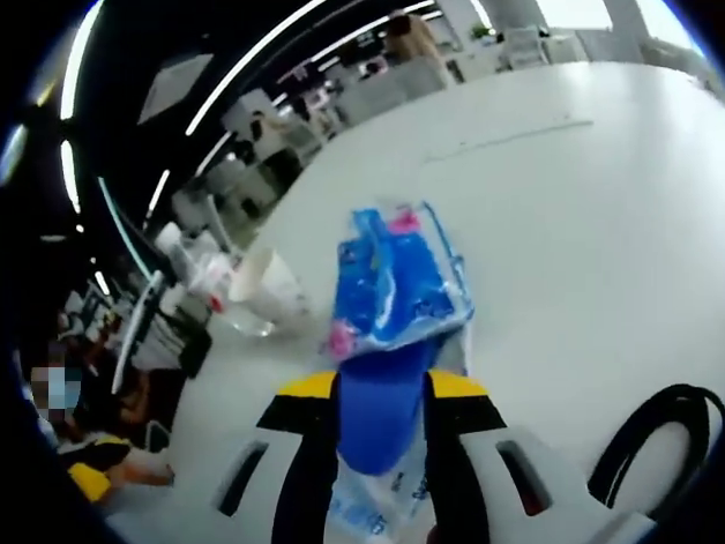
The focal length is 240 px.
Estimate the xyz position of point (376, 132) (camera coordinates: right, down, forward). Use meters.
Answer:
(0.039, -0.408, 0.634)

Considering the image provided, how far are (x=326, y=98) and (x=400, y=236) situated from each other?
3.507 m

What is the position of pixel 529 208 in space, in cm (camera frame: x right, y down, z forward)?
(15.4, -5.8, 18.4)

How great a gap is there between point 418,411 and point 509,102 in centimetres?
56.0

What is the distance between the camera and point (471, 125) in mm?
354

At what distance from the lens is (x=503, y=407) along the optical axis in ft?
0.359

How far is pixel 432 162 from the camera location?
1.098 feet

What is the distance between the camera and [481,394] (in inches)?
3.06

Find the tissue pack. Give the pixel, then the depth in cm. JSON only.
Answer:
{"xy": [397, 283], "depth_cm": 16.8}

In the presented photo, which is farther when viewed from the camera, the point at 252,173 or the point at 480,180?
the point at 252,173

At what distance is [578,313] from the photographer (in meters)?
0.110

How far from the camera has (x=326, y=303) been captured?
10.25 inches

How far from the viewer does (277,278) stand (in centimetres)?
20.8

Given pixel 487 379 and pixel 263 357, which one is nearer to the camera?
pixel 487 379

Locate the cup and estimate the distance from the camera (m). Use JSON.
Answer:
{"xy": [269, 283], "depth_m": 0.201}

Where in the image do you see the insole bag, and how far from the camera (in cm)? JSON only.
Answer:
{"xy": [381, 427], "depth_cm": 13.6}

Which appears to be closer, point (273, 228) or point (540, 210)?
point (540, 210)

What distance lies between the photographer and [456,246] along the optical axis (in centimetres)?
20.9

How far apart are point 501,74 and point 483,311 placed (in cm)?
87.4

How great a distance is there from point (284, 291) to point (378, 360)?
104mm
